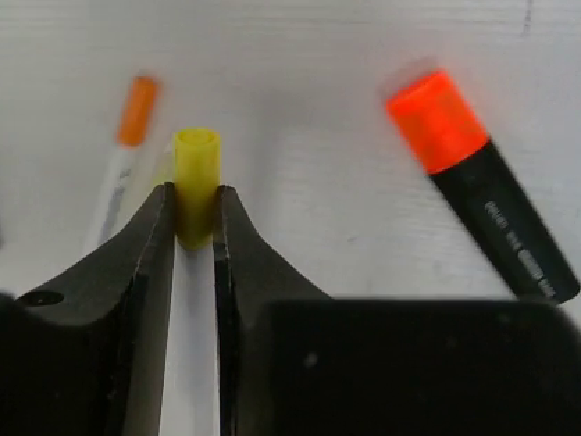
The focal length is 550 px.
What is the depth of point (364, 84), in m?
0.212
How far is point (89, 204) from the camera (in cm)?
24.9
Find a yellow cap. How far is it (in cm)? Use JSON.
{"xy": [195, 163], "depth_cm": 13.6}
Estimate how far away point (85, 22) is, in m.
0.227
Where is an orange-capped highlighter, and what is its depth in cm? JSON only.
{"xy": [483, 188], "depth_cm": 19.9}
